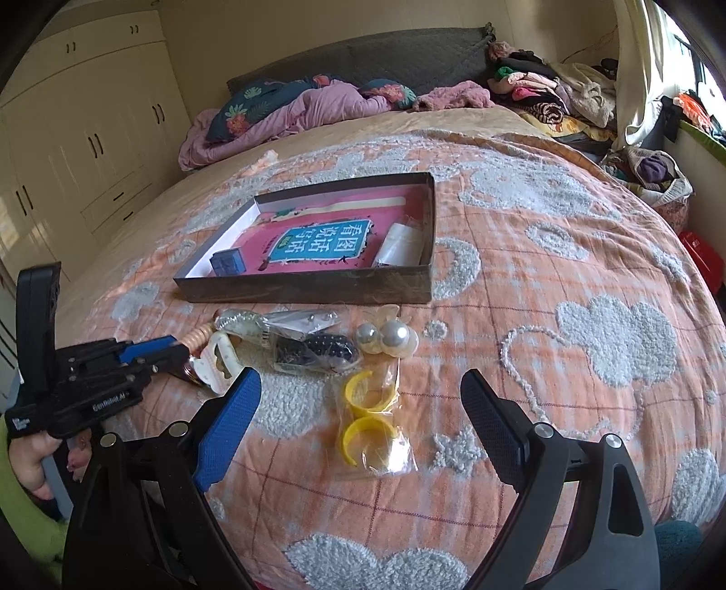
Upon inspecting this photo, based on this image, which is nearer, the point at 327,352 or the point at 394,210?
the point at 327,352

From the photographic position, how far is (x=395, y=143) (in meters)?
0.67

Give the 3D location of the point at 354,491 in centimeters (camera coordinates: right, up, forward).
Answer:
(-0.4, -11.9, 14.2)

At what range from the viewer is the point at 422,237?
0.29 metres

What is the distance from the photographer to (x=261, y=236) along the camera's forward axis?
39.2cm

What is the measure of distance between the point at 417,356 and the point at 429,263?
2.86 inches

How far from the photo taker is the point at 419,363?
0.20 m

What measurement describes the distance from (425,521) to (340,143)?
959 mm

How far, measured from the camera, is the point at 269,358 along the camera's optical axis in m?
0.22

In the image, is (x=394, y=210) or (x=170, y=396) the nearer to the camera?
(x=170, y=396)

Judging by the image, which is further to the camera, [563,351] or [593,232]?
[593,232]

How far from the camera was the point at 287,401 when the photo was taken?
199 millimetres

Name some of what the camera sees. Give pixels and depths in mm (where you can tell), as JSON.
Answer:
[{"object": "bed", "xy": [566, 253], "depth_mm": 236}, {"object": "pink book", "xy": [313, 250], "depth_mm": 326}, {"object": "shallow dark box", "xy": [317, 285], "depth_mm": 244}, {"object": "clear packet", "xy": [399, 245]}]

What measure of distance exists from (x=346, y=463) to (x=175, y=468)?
12.5 cm

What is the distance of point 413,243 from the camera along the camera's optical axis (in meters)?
0.27

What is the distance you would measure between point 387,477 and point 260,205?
1.491 feet

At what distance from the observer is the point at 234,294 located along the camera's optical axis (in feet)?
0.92

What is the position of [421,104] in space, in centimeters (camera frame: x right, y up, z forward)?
(30.8, 98.2, 114.4)
